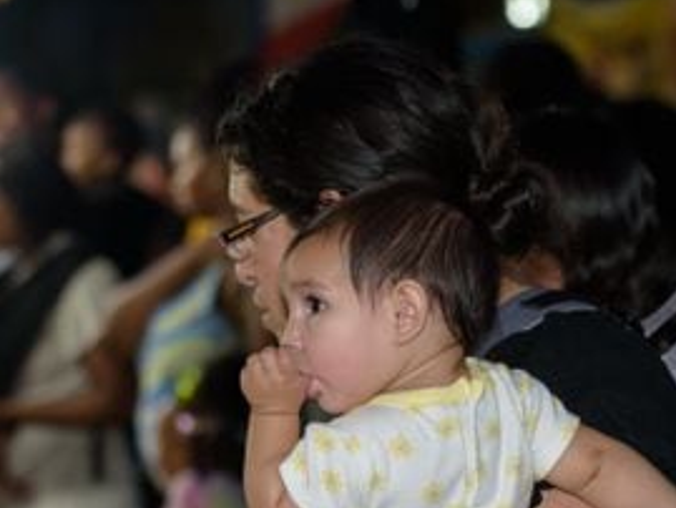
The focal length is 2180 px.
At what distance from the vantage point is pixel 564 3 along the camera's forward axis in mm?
20576

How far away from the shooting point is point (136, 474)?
6.41 meters

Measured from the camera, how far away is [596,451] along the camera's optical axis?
2.10m

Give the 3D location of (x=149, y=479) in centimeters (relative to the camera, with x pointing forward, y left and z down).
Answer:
(615, 53, 64)

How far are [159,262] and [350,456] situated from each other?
14.2 ft

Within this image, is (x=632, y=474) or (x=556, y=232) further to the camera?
(x=556, y=232)

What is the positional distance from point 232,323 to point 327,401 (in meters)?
3.40

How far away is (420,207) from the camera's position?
2129 millimetres

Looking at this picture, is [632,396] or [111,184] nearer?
[632,396]

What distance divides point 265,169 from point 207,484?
3115mm

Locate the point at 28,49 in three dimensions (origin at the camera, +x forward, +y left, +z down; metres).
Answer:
(69.10, 9.75, -6.45)

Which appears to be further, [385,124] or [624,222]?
[624,222]

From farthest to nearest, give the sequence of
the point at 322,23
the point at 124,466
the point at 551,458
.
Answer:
1. the point at 322,23
2. the point at 124,466
3. the point at 551,458

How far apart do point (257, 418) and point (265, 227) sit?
0.21 meters

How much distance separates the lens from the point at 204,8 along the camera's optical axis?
6406 centimetres

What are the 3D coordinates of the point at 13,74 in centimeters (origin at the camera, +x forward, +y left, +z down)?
(793, 117, -65)

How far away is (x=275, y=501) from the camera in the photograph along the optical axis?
2.13 meters

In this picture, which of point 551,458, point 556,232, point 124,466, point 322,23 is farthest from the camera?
point 322,23

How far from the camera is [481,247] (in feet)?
7.07

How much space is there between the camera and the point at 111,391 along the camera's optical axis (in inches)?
242

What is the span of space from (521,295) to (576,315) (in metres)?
0.09

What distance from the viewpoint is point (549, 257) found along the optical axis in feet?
8.56

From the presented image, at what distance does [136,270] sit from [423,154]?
4800 millimetres
